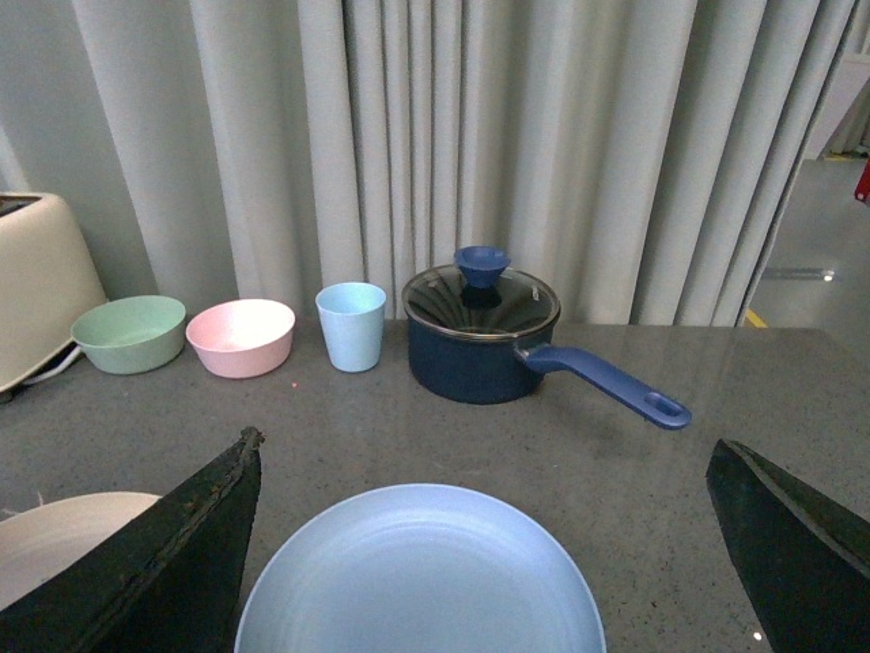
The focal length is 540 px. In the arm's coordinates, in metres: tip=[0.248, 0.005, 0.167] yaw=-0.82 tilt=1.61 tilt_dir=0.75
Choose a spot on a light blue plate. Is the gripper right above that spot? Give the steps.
Light blue plate: pixel (420, 577)
Where the gripper would land: below the picture
Gap right in the picture ≈ -0.025 m
Gap up in the picture ≈ 0.185 m
Picture right, in the arm's axes = (cos(yaw), sin(yaw)) = (cos(-0.82), sin(-0.82)) = (0.682, -0.731)
Picture up, in the arm's axes = (-sin(yaw), cos(yaw)) = (0.731, 0.682)
Move = gap right × picture right + gap up × picture up = -0.025 × (0.682, -0.731) + 0.185 × (0.731, 0.682) = (0.118, 0.144) m
Goal = tip + move = (0.248, 0.005) + (0.118, 0.144) = (0.366, 0.149) m
Length of the move = √(0.118² + 0.144²) = 0.186 m
Lined up (within 0.02 m)? 0.186 ≥ 0.02, so no
